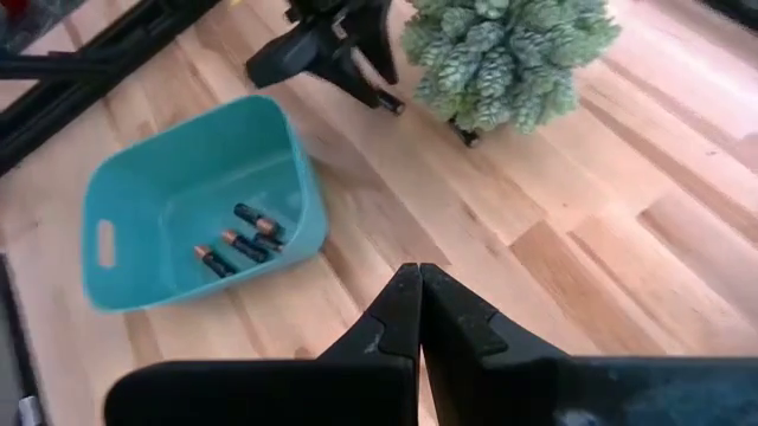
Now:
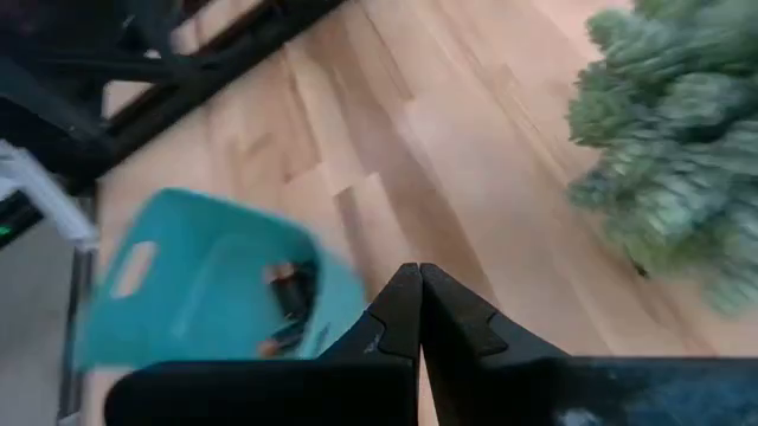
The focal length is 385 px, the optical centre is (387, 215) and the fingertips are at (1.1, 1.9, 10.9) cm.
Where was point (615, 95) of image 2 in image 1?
[423, 28]
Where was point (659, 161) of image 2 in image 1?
[445, 55]
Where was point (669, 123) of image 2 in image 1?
[446, 35]
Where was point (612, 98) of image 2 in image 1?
[422, 30]
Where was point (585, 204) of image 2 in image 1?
[422, 97]
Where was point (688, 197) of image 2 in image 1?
[459, 67]
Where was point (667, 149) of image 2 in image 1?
[448, 49]
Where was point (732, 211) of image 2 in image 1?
[479, 71]
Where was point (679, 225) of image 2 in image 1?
[457, 81]
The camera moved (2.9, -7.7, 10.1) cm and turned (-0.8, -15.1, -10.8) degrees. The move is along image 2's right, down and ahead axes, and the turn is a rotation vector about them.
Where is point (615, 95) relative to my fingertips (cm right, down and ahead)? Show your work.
In image 1: (423, 28)
Lens distortion: small
Corrected for the turn = (423, 28) rotated by (0.8, 15.1, 10.8) degrees = (570, 28)
Shift in y = 28 - 95 = -67 px
Pixels from centre = 28 - 215 = -187 px
Depth = (focal length * move down - pixels from centre * move ahead) / shift = (385 * (-7.7) - (-187) * 10.1) / (-67) = (-2964.5 - (-1888.7)) / (-67) = -1075.8 / (-67) = 16.1 cm
Right of the camera = (x - centre x) * depth / focal length = (615 - 387) * 16.1 / 385 = 9.5 cm
Down from the camera = (y - centre y) * depth / focal length = (95 - 215) * 16.1 / 385 = -5.0 cm
From the fingertips = (right, down, depth) - fingertips = (9.5, -5.0, 16.1) - (1.1, 1.9, 10.9) = (8.4, -6.9, 5.2) cm
Is that point where the fingertips would close? no
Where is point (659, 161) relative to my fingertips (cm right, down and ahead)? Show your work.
In image 1: (445, 55)
Lens distortion: small
Corrected for the turn = (445, 55) rotated by (0.8, 15.1, 10.8) degrees = (590, 59)
Shift in y = 59 - 161 = -102 px
Pixels from centre = 59 - 215 = -156 px
Depth = (focal length * move down - pixels from centre * move ahead) / shift = (385 * (-7.7) - (-156) * 10.1) / (-102) = (-2964.5 - (-1575.6)) / (-102) = -1388.9 / (-102) = 13.6 cm
Right of the camera = (x - centre x) * depth / focal length = (659 - 387) * 13.6 / 385 = 9.6 cm
Down from the camera = (y - centre y) * depth / focal length = (161 - 215) * 13.6 / 385 = -1.9 cm
From the fingertips = (right, down, depth) - fingertips = (9.6, -1.9, 13.6) - (1.1, 1.9, 10.9) = (8.5, -3.8, 2.7) cm
Is that point where the fingertips would close? no
